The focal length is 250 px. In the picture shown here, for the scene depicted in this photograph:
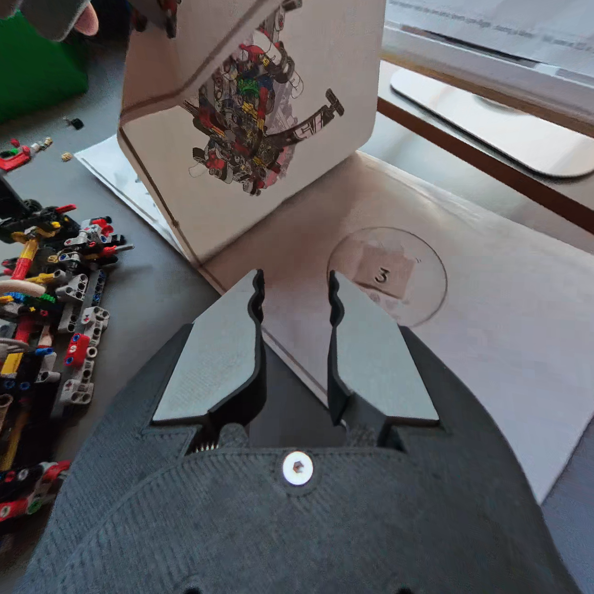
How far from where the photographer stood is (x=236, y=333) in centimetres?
8.9

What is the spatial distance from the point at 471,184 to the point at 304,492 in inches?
10.28

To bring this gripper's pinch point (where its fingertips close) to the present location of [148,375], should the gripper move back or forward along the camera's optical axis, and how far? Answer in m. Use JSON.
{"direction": "back", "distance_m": 0.079}

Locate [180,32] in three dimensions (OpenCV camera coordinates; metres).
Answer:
(-0.053, -0.121, 0.114)

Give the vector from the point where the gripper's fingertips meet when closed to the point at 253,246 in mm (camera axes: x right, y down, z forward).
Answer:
(-37, -30, 62)

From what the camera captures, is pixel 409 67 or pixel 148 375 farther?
pixel 409 67

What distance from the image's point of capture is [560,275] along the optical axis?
6.60 inches

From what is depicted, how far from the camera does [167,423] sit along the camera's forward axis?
6.2 cm

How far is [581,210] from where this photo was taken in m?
0.190

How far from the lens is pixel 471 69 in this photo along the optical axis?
16.3cm

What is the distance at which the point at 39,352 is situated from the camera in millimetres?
169

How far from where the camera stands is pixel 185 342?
0.085m

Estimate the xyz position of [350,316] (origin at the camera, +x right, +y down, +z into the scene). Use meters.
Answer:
(0.021, 0.008, 0.098)

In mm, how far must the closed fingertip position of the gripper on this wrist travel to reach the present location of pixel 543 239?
184

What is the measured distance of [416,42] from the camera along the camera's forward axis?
0.592 ft

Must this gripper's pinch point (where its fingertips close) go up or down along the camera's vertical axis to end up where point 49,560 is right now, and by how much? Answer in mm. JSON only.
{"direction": "down", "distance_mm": 58}

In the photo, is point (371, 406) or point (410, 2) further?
point (410, 2)

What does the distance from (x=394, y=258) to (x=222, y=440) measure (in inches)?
6.82

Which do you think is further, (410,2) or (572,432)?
(410,2)

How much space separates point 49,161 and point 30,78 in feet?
0.541

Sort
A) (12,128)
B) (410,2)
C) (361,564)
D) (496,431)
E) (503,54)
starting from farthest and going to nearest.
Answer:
(12,128)
(410,2)
(503,54)
(496,431)
(361,564)

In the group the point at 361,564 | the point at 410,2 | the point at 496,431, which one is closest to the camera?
the point at 361,564

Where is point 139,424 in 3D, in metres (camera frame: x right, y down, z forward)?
(-0.039, 0.031, 0.061)

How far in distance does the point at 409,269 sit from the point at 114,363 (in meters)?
0.234

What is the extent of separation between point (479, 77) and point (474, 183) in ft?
0.252

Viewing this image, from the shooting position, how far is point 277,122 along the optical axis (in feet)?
0.551

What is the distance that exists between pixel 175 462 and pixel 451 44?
0.284 m
